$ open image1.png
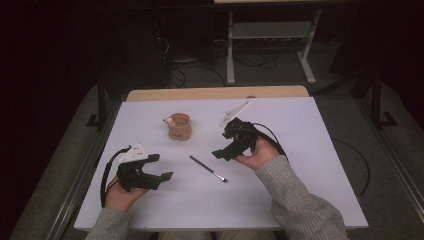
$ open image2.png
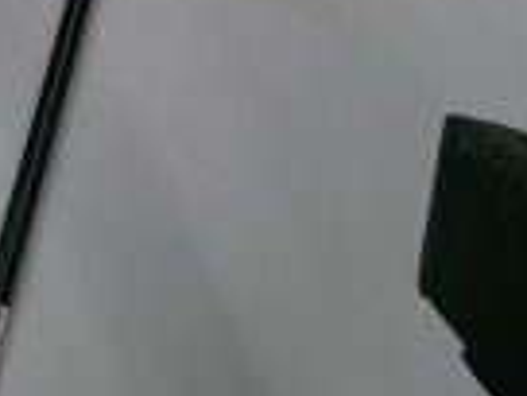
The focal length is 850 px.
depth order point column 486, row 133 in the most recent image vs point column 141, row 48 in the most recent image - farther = Point column 141, row 48 in the most recent image.
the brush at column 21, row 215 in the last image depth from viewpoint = 21.3cm.
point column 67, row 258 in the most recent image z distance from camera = 21.7cm.
